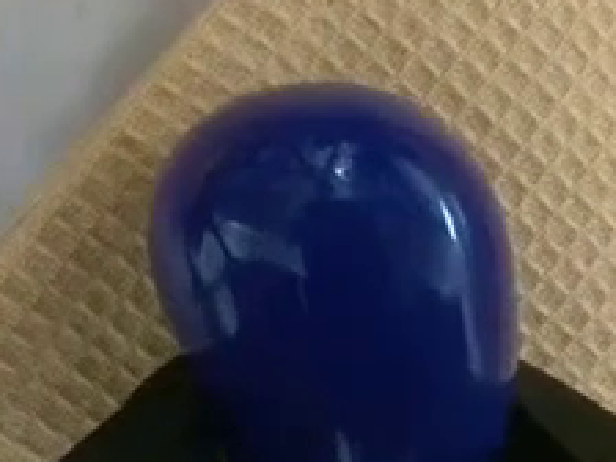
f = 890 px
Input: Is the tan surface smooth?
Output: No, it has a grid-like texture.
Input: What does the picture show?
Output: A glossy dark blue rounded object is seen close up over a tan textured surface, with a pale grey area in the top left corner and dark shapes at the bottom edge.
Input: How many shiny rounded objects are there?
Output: There is one shiny rounded object.
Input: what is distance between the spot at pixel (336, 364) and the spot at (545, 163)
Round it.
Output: Looks like 4cm.
